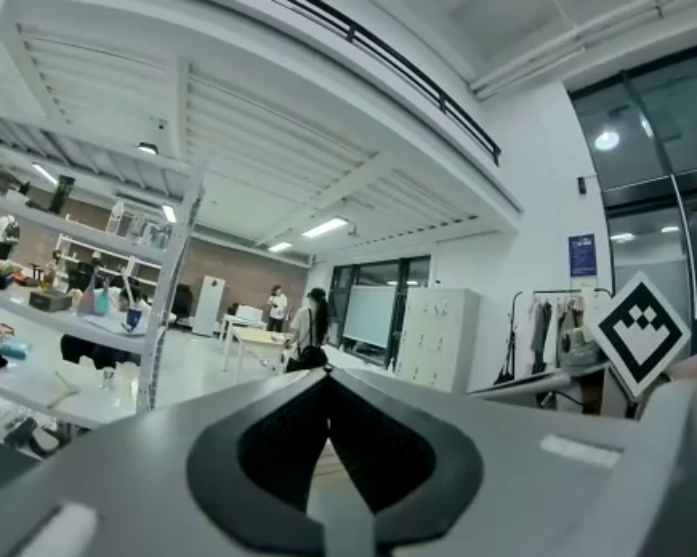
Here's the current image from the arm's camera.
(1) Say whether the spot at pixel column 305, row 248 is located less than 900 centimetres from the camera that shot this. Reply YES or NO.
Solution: YES.
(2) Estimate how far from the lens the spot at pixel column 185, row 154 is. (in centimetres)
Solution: It's roughly 229.2 centimetres from the lens.
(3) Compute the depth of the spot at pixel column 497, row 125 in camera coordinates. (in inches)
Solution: I'd say 122.0 inches.
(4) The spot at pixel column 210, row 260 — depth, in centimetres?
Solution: The depth is 536.5 centimetres.
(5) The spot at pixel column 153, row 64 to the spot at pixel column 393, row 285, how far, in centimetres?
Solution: Roughly 480.8 centimetres.
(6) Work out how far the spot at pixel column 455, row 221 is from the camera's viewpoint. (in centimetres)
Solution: About 348.4 centimetres.
